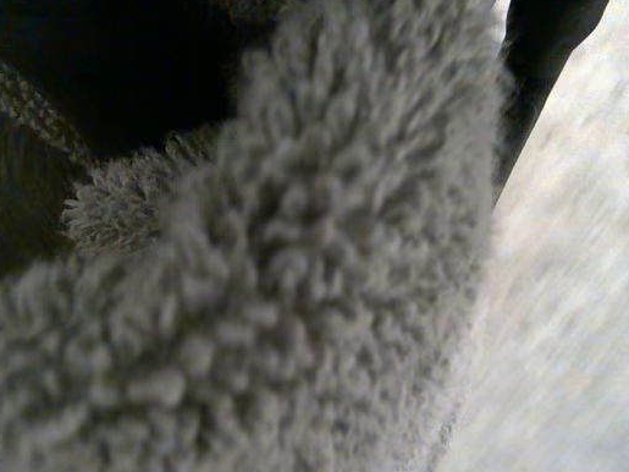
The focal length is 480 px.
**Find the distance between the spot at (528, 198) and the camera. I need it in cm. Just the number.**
55.2

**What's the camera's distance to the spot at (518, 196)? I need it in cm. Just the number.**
55.1

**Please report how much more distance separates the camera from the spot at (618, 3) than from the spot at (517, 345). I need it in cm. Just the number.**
12.6

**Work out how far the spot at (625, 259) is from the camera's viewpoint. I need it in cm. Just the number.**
54.5

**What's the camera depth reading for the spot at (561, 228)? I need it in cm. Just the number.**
54.6

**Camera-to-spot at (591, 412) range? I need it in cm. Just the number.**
49.9

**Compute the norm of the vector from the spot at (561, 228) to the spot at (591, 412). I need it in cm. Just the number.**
19.8

